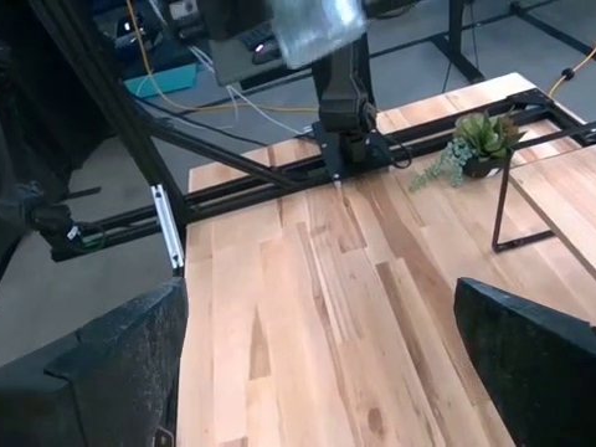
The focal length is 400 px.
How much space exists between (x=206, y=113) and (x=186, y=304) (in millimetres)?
2981

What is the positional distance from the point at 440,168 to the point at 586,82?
6.709ft

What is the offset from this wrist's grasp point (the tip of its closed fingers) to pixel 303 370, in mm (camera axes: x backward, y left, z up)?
(-419, 1, -176)

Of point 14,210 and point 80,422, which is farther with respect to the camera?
point 14,210

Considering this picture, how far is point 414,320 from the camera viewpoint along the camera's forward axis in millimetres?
541

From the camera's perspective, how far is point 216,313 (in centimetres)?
62.5

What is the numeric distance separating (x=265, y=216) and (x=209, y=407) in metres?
0.35

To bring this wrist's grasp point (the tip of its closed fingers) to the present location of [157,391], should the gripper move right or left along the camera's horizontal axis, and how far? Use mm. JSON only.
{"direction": "left", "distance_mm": 39}

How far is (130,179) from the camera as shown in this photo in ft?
8.39

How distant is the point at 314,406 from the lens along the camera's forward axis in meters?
0.49

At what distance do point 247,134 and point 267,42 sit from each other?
147.3 cm

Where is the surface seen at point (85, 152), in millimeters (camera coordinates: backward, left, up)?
(-2888, 1567, 525)

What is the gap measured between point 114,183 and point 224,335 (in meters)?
2.30

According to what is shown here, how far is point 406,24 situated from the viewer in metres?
3.18

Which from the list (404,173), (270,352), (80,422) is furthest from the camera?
(404,173)

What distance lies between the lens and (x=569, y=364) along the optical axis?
0.228 feet

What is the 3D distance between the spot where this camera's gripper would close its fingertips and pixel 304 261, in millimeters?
550

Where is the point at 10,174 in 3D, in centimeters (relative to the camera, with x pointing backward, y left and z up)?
(-66.6, 49.2, 8.4)

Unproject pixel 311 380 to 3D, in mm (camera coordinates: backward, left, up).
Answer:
(-516, -16, -203)

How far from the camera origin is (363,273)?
0.61 m

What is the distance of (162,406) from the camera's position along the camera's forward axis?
89mm

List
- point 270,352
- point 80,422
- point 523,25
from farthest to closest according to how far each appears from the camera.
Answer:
point 523,25
point 270,352
point 80,422

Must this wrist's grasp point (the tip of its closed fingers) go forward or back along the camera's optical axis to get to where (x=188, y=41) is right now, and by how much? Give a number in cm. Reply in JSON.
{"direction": "forward", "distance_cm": 20.7}

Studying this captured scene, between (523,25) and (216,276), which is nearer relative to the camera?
(216,276)

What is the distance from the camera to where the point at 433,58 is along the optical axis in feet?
8.88

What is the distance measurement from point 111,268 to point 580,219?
2048 millimetres
